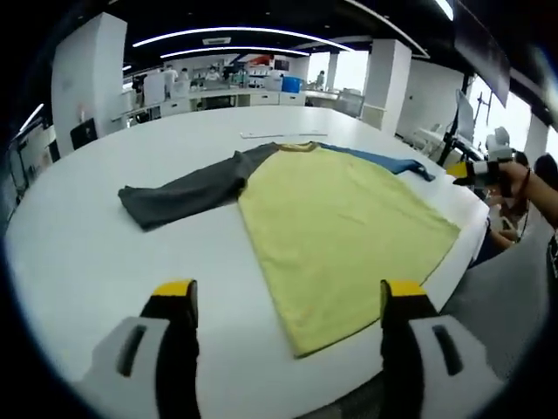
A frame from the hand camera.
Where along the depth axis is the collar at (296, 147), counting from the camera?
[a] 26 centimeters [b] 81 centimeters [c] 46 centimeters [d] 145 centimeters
c
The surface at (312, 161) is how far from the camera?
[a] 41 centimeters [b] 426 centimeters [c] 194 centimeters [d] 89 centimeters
a
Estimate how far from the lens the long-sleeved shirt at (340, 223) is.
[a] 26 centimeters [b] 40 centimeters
a
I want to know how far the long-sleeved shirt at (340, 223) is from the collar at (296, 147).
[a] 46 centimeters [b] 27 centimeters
b
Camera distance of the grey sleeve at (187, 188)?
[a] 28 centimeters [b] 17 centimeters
a
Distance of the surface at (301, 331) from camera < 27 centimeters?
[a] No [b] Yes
b
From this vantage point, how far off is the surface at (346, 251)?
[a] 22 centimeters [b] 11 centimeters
a
